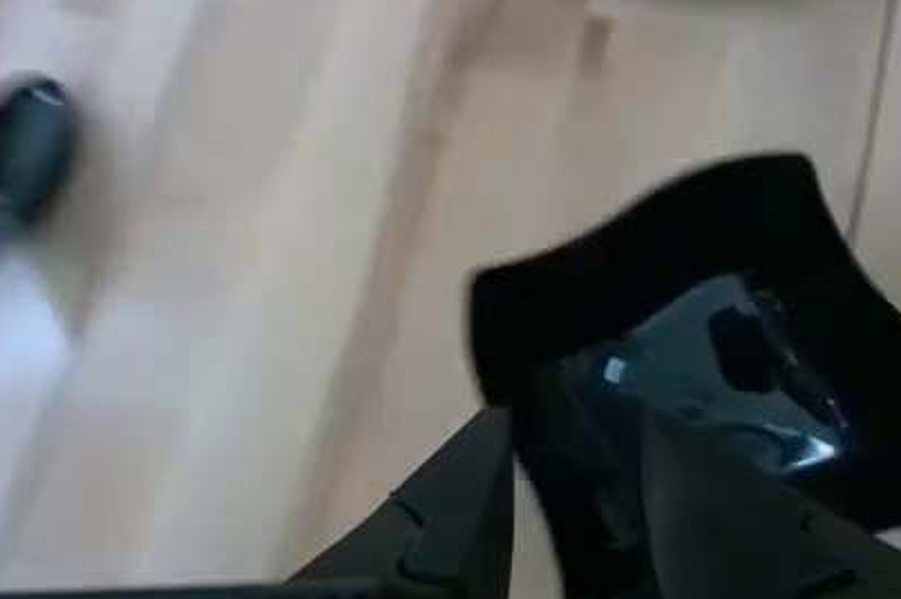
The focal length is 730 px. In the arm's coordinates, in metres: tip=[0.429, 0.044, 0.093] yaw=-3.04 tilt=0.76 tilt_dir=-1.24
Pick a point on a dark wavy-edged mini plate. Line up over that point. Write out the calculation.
Dark wavy-edged mini plate: at (736, 387)
Going straight down, the gripper lands at: (613, 490)
Offset right in the picture ≈ 0.027 m
Offset up in the picture ≈ 0.020 m
Picture right, in the arm's axes = (cos(yaw), sin(yaw)) = (cos(-3.04), sin(-3.04)) = (-0.995, -0.101)
Picture up, in the arm's axes = (-sin(yaw), cos(yaw)) = (0.101, -0.995)
Move = offset right × picture right + offset up × picture up = 0.027 × (-0.995, -0.101) + 0.020 × (0.101, -0.995) = (-0.025, -0.023) m
Goal = tip + move = (0.429, 0.044) + (-0.025, -0.023) = (0.404, 0.021) m
Length of the move = √((-0.025)² + (-0.023)²) = 0.034 m
Lined up before the move (within 0.02 m)? 0.034 ≥ 0.02, so no
